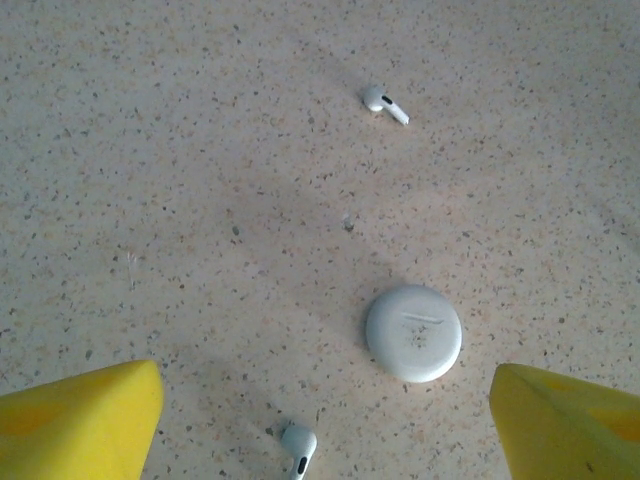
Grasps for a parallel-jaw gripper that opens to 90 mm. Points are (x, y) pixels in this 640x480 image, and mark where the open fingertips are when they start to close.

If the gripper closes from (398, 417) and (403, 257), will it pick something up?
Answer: Yes

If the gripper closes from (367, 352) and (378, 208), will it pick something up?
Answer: No

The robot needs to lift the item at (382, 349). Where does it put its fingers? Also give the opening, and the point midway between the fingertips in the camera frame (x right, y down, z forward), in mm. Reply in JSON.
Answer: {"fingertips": [[395, 269], [422, 403]], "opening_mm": 71, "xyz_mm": [47, 50, 209]}

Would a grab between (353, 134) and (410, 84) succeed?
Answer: Yes

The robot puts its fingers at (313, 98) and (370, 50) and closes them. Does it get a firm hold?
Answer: No

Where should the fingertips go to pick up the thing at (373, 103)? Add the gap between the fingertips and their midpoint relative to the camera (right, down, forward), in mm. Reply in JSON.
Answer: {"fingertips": [[366, 124], [400, 94]], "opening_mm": 34, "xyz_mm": [41, -84, 250]}

